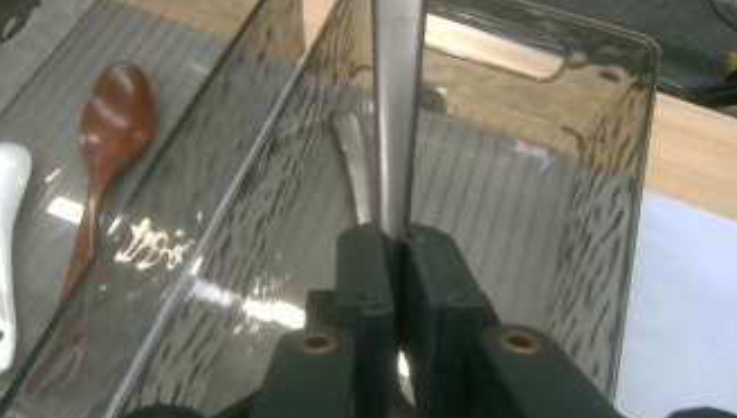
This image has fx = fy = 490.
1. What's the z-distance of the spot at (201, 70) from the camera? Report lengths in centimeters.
Estimated at 30.9 centimeters.
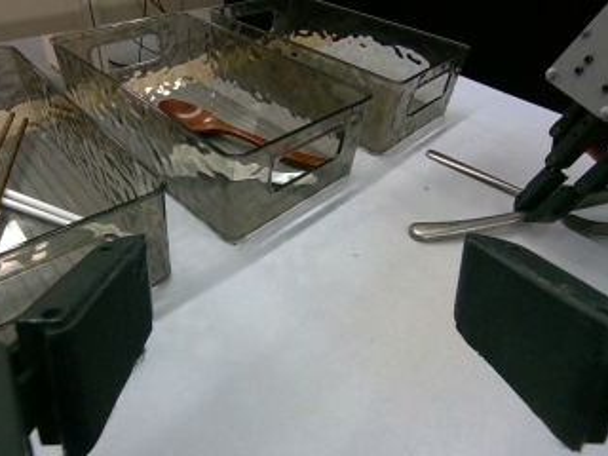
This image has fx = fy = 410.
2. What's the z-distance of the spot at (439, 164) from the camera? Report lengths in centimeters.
Estimated at 41.9 centimeters.
